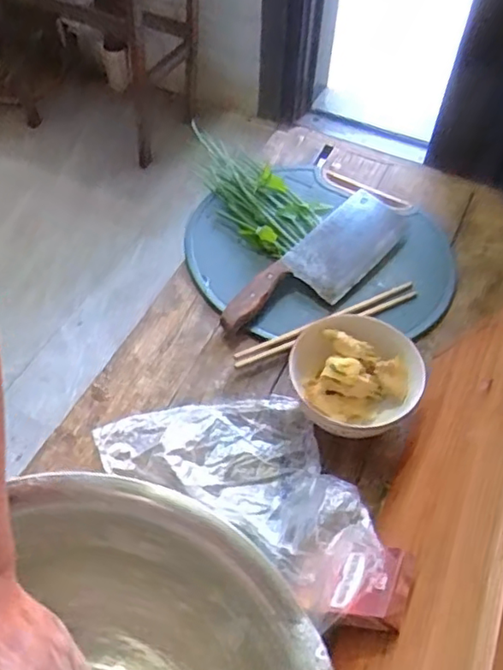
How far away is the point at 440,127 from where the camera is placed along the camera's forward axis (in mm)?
1191

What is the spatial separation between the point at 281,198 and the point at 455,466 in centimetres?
44.3

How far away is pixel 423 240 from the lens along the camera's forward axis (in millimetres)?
843

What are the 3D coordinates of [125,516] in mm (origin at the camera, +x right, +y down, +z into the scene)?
(-101, 145, 496)

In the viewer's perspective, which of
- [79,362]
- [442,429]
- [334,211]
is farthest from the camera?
[79,362]

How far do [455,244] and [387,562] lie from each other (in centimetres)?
50.5

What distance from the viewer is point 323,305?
76.1 cm

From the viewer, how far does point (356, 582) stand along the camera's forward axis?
502mm

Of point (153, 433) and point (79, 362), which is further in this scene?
point (79, 362)

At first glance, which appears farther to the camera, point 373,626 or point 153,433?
point 153,433

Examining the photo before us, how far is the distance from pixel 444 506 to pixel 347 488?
0.293ft

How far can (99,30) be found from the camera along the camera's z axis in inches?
68.30

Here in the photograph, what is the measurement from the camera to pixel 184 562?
510 millimetres

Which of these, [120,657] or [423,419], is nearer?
[120,657]

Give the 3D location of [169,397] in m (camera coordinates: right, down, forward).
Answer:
(-0.091, 0.069, 0.686)

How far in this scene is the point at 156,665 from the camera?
1.733 ft

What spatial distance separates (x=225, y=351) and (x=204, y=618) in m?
0.296

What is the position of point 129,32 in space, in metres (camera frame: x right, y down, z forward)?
(-0.333, -0.828, 1.675)

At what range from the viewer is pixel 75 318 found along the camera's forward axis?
1.518 meters

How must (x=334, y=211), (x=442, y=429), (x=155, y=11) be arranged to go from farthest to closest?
(x=155, y=11)
(x=334, y=211)
(x=442, y=429)

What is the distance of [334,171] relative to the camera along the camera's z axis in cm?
95.6

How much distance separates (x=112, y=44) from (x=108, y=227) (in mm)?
537

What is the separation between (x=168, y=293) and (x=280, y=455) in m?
0.261
